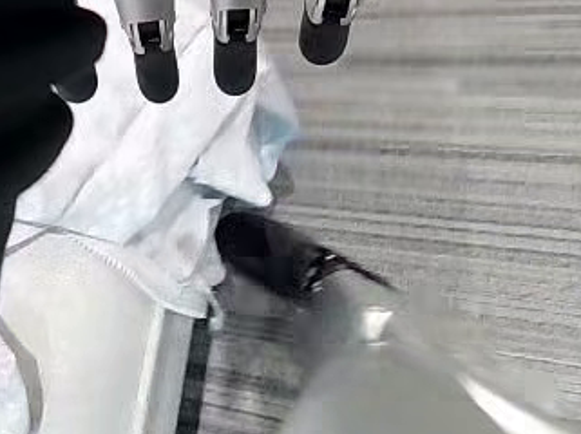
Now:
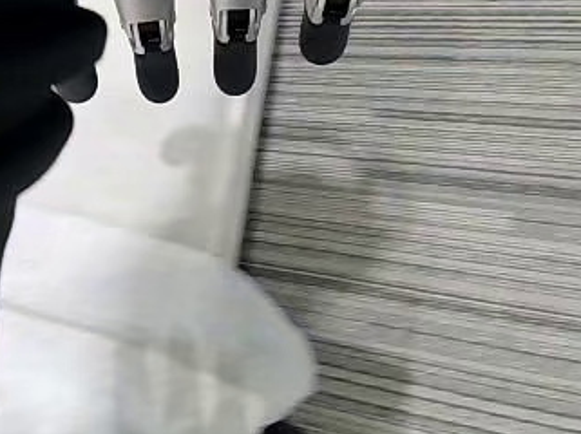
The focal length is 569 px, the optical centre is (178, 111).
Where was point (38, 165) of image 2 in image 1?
on the gripper
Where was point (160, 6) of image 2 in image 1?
on the gripper
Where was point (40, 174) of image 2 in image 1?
on the gripper
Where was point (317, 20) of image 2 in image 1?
on the gripper
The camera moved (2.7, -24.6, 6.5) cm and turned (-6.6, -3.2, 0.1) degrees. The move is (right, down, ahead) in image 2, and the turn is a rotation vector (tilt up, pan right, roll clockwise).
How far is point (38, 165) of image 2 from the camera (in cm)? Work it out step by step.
In image 1: it moves with the camera, so can't triangulate
Depth: about 6.7 cm
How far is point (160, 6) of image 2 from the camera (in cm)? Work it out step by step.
In image 1: it moves with the camera, so can't triangulate
Depth: about 15.7 cm
